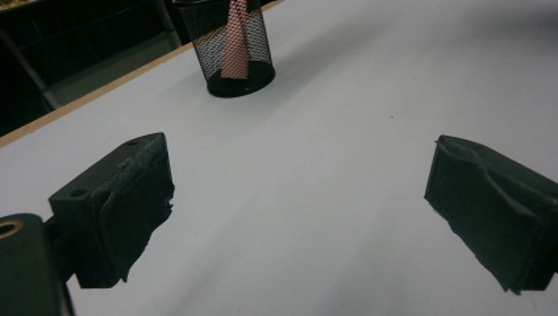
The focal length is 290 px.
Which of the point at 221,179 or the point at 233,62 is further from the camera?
the point at 233,62

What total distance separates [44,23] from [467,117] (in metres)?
1.820

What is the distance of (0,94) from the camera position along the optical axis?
1.246m

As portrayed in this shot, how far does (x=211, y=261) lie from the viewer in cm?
16.6

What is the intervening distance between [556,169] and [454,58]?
169 millimetres

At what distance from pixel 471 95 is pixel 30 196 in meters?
0.390

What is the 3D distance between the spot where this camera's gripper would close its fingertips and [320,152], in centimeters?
11.3

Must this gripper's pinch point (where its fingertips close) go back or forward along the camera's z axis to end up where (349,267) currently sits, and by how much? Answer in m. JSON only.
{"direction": "forward", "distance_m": 0.036}

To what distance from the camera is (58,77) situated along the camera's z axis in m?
1.429

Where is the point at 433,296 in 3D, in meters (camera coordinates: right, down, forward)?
(0.071, 0.064, 0.130)

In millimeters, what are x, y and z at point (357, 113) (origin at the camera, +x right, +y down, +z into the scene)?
(69, -39, 252)

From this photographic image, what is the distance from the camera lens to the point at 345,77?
309mm

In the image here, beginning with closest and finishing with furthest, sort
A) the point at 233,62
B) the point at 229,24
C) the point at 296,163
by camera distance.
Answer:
the point at 296,163
the point at 229,24
the point at 233,62

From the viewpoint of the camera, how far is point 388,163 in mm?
200

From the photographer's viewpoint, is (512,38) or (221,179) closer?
(221,179)

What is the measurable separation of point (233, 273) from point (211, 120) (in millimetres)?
172

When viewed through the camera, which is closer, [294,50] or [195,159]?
[195,159]

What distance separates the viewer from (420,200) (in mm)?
171

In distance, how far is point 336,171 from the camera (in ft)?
0.666

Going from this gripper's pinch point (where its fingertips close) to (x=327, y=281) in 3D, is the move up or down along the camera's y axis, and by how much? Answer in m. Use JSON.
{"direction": "down", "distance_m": 0.060}

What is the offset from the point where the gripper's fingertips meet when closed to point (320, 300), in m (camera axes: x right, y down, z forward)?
(0.010, 0.067, 0.026)

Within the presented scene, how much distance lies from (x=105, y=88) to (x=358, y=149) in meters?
0.429

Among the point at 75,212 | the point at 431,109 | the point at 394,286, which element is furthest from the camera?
the point at 431,109

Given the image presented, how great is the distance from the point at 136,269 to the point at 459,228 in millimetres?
171

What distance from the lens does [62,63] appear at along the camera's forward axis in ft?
4.714

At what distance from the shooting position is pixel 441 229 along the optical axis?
15.5cm

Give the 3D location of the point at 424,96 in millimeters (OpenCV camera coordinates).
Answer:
(130, -55, 254)
